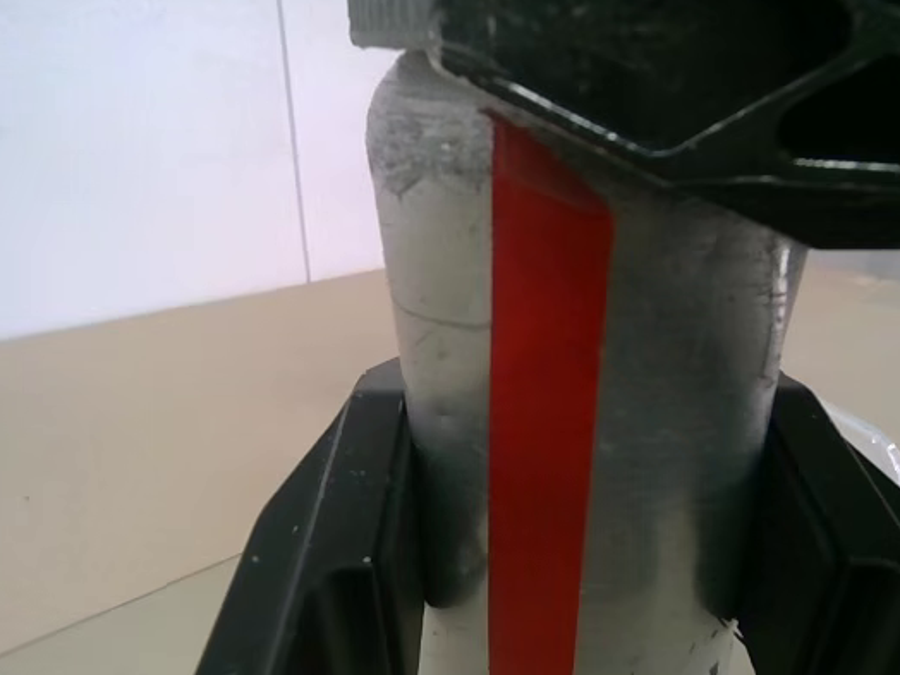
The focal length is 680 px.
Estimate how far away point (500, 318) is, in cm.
6.1
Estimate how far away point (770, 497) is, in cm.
7.1
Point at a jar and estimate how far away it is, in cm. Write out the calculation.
Pixel: (583, 435)
Edges: (399, 342), (789, 308)
Size in pixels = √((789 - 399)² + (342 - 308)²) = 391 px
Actual size ≈ 3.8 cm
Distance = focal length · actual size / size in pixels = 680 · 3.8 / 391 = 6.6 cm
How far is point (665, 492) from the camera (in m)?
0.066
